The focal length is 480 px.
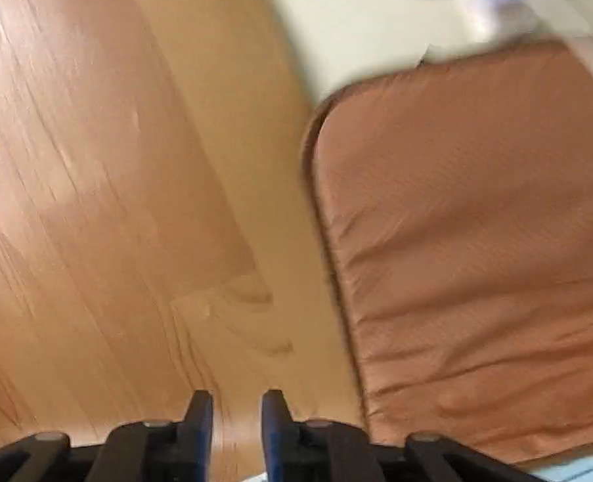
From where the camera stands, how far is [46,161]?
1.262 feet

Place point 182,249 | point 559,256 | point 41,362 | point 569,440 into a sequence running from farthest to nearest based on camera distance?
1. point 41,362
2. point 182,249
3. point 559,256
4. point 569,440

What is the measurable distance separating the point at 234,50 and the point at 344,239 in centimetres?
16.3

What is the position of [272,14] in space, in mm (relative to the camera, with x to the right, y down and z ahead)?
(-14, -167, 333)

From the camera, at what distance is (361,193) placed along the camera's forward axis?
0.356m

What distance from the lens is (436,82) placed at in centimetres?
31.9

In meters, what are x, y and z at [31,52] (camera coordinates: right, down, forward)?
(-0.216, -0.166, 0.348)

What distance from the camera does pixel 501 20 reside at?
0.293m

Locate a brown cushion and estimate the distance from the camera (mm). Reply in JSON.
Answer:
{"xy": [516, 272], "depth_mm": 365}

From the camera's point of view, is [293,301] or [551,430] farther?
[293,301]

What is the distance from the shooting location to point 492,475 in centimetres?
7.2

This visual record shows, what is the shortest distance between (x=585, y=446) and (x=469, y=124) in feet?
0.832

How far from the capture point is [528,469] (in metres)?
0.311

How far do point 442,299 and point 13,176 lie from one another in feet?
1.279

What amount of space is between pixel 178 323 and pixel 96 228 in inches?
4.54

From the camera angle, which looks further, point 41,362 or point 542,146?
point 41,362

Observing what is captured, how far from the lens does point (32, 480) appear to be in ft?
0.201

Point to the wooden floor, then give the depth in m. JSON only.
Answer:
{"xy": [63, 206], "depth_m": 0.400}

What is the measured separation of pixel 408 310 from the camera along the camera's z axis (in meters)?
0.389
